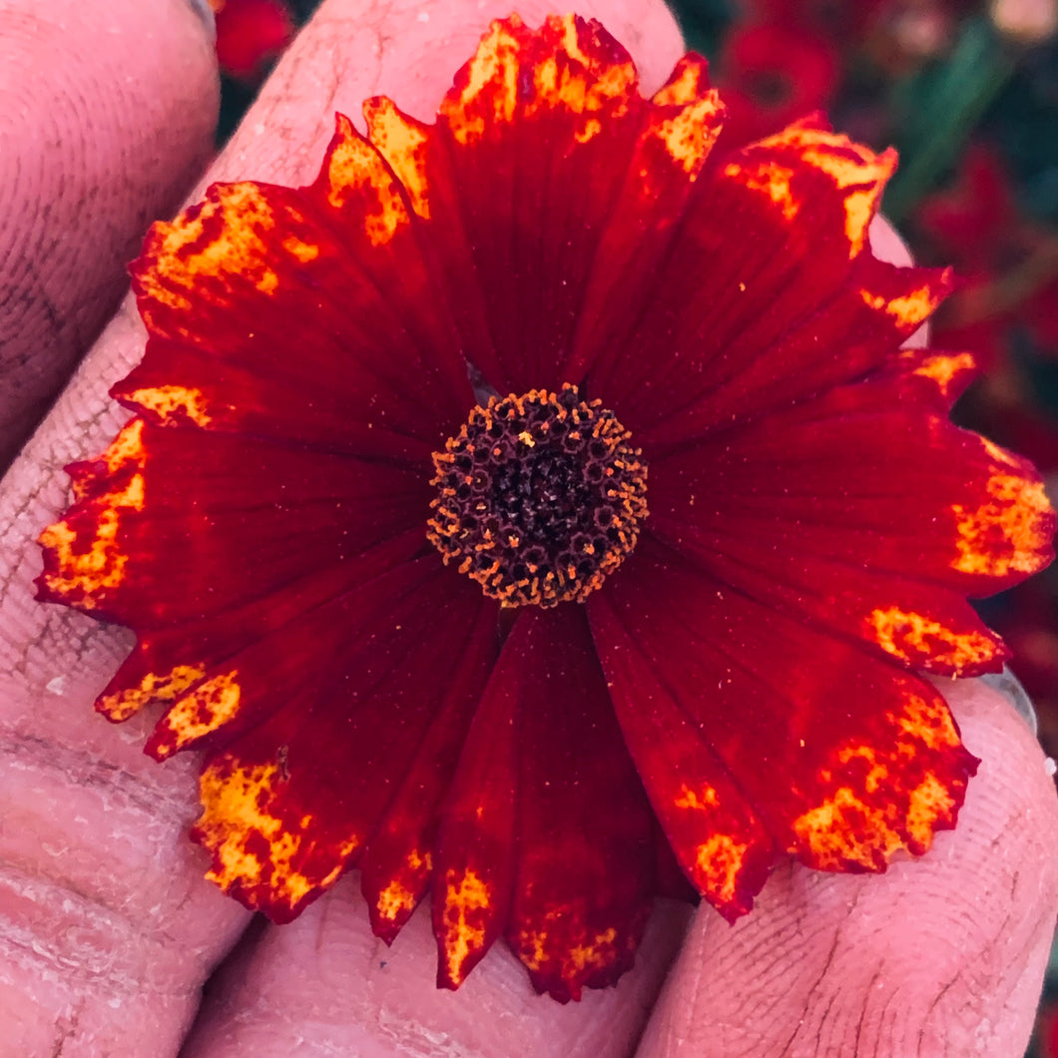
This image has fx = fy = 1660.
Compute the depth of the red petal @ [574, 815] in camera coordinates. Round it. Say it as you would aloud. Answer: Seven centimetres
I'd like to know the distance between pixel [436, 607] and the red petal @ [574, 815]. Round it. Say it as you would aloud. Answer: One centimetre
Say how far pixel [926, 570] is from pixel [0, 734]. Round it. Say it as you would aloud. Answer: Four centimetres
